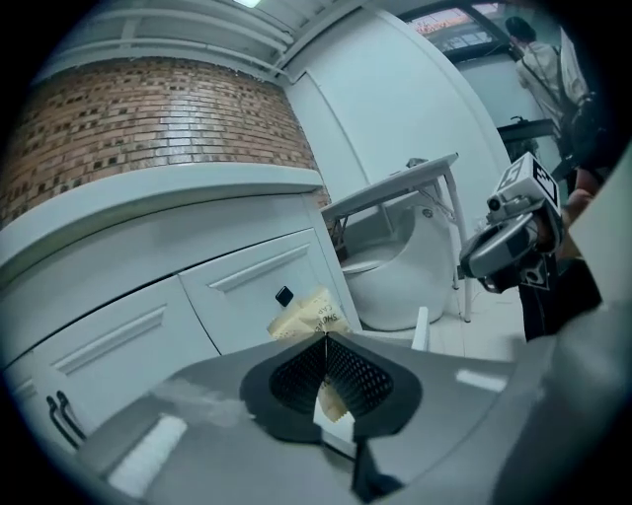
Prompt: From this vantage point, how far off is the packet at pixel column 308, row 314? A rough figure will do.
Response: The picture puts the packet at pixel column 308, row 314 at a depth of 5 inches.

Prompt: Given 6 inches, is the surface at column 274, row 298 nearer the camera than that?
Response: nope

Prompt: I need the actual distance from the packet at pixel column 308, row 314 to the surface at column 443, row 287, not the on-screen one. A rough figure will do.
Response: The packet at pixel column 308, row 314 and the surface at column 443, row 287 are 30 inches apart.

Prompt: How far does the camera sit from the surface at column 267, row 162? A rough figure will do.
Response: The distance between the lens and the surface at column 267, row 162 is 33 inches.

Prompt: Compute the depth of the surface at column 354, row 383 in camera coordinates. A rough figure will do.
Response: From the look of it, the surface at column 354, row 383 is 3 inches from the camera.

